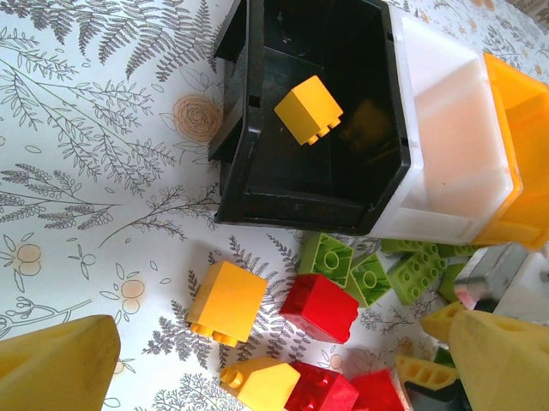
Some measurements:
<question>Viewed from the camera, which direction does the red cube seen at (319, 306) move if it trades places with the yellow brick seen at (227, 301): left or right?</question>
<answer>left</answer>
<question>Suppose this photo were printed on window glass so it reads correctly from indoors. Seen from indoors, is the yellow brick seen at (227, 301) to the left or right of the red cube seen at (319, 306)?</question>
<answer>left</answer>
